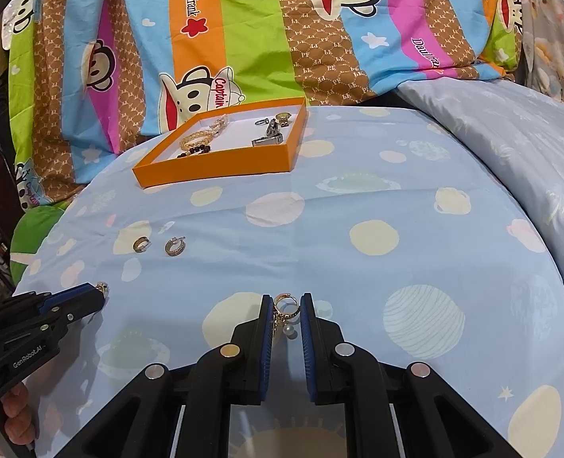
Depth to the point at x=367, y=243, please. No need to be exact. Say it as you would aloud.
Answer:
Sixteen centimetres
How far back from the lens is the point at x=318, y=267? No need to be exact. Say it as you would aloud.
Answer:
Sixteen centimetres
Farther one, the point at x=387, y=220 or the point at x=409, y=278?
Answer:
The point at x=387, y=220
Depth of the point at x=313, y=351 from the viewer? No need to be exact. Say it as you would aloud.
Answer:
Seven centimetres
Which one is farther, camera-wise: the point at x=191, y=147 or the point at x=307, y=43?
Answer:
The point at x=307, y=43
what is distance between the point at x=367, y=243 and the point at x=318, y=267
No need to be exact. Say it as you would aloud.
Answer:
Four centimetres
